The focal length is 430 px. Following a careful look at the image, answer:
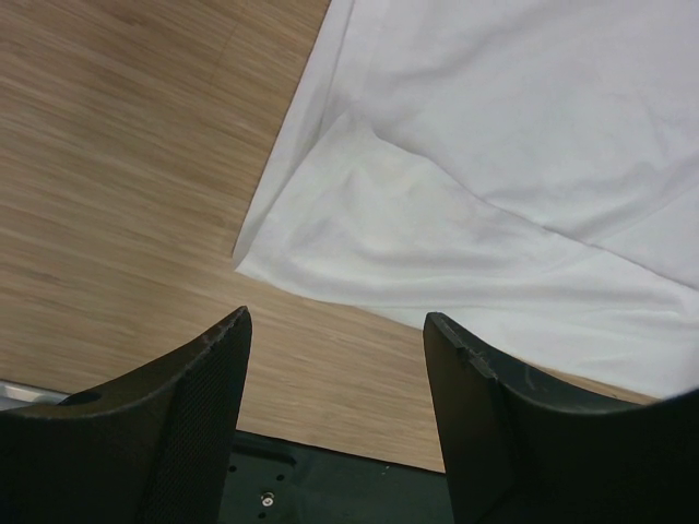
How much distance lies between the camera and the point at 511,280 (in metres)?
0.350

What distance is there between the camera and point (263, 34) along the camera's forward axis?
0.840ft

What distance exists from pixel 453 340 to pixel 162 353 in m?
0.252

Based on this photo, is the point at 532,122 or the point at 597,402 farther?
the point at 532,122

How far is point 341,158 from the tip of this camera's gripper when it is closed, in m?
0.159

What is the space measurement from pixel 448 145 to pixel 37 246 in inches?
10.87

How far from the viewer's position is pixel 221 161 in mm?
273

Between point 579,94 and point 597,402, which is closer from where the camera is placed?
point 597,402

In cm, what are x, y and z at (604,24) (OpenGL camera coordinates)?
(18.1, 17.1, -30.2)

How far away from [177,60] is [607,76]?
0.986ft

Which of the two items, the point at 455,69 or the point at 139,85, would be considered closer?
the point at 139,85

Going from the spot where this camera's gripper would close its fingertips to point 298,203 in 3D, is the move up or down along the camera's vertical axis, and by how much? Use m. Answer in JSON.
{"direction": "up", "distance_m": 0.059}

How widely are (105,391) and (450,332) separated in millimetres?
84

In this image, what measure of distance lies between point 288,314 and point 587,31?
0.295 meters

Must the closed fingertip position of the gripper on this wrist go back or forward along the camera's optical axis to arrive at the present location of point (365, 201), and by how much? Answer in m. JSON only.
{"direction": "forward", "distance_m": 0.150}

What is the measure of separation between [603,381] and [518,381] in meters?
0.402

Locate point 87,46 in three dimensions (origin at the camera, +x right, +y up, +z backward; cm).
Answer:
(-14.7, 12.2, -23.8)

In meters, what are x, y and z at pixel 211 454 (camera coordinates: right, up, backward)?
(-0.034, -0.046, -0.103)

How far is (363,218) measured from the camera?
30.4 cm

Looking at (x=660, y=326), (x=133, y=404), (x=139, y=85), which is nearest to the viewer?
(x=133, y=404)

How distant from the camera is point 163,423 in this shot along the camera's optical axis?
75mm

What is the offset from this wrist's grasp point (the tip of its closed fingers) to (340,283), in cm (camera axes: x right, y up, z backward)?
(-0.4, 0.5, -14.9)

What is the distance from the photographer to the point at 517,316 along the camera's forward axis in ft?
1.192

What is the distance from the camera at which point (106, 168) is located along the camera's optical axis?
0.848ft

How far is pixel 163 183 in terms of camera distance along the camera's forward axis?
269 millimetres

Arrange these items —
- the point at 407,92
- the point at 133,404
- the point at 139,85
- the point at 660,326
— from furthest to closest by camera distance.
the point at 660,326, the point at 407,92, the point at 139,85, the point at 133,404

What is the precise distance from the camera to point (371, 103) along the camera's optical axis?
283mm
